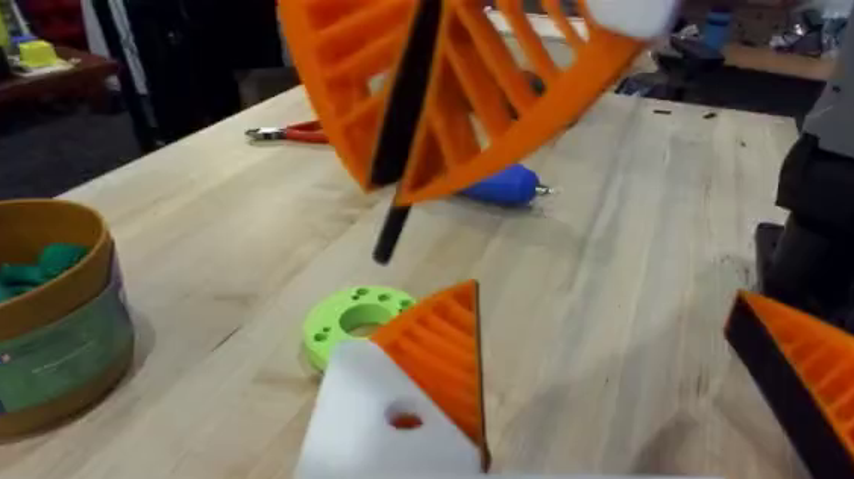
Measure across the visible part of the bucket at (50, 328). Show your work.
Actual span ≈ 14.6 cm
Edges: (65, 200), (65, 420)
Span in pixels = 420 - 200 = 220 px
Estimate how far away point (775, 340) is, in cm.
17.6
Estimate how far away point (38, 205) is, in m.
0.376
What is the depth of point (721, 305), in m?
0.464
